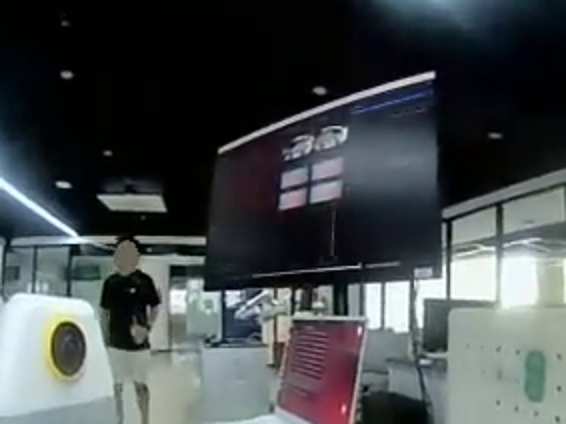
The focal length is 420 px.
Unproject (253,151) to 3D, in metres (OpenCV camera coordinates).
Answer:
(-0.073, -0.139, 0.964)

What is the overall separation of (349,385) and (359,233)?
271 mm

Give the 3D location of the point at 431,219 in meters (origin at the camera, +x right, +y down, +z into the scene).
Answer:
(0.215, 0.008, 0.595)

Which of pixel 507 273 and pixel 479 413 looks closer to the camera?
pixel 479 413

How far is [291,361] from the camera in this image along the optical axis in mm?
944

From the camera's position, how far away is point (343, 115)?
2.566ft

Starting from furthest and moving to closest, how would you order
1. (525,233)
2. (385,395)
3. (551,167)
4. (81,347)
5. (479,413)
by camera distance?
1. (525,233)
2. (551,167)
3. (385,395)
4. (479,413)
5. (81,347)

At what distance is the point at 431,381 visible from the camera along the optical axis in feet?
7.980

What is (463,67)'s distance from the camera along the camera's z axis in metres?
2.537

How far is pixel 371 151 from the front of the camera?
70.9 centimetres

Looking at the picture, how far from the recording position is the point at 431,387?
7.922ft

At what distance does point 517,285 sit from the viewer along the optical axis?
3924mm

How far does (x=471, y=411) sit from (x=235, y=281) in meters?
0.631

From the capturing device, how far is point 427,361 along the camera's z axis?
2511 mm

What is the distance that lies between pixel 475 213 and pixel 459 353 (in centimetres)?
482.1

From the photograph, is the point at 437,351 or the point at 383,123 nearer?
the point at 383,123

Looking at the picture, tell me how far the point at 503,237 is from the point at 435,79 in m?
4.256

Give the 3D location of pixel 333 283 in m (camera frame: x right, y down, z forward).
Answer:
(0.086, 0.122, 0.716)

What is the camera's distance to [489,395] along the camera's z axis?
33.0cm

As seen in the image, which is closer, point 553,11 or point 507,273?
point 553,11

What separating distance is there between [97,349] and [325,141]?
670 mm

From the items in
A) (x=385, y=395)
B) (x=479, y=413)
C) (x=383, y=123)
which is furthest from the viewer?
(x=385, y=395)

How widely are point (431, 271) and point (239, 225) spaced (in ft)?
1.576
